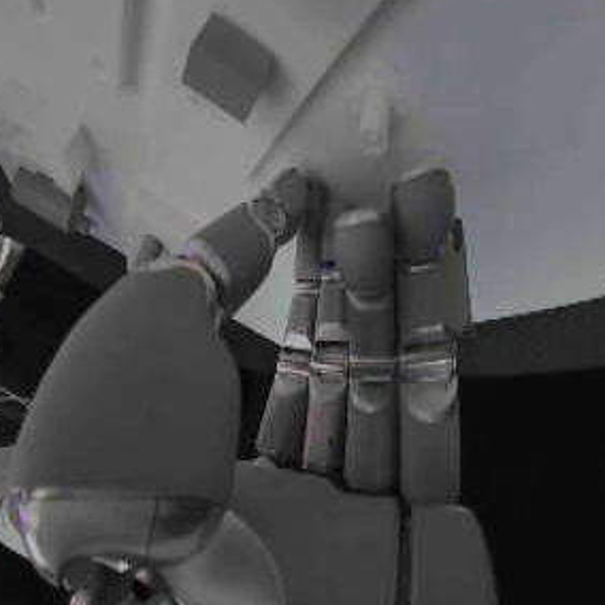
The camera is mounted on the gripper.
Operator: Which one is less deep in the scene, the surface at (73, 214) or the surface at (20, 69)? Tell me briefly.
Robot: I'd say the surface at (20, 69).
Operator: Any idea how far the surface at (260, 388) is from the surface at (86, 231), in cm? Tell me briefly.
Robot: About 114.1 cm apart.
Operator: I need to know which of the surface at (45, 354) and the surface at (260, 388) is farther from the camera. Tell me briefly.
Robot: It's the surface at (260, 388).
Operator: Of the surface at (86, 231) and the surface at (486, 113), which has the smaller depth? Tell me briefly.
Robot: The surface at (486, 113), by the look of it.
Operator: camera to the surface at (388, 54) distance pls
[cm] Tell me briefly.
Robot: About 7.6 cm from the camera.
Operator: distance from the surface at (73, 214) to the surface at (486, 113), in cm? Tell me briefly.
Robot: I'd say 25.3 cm.
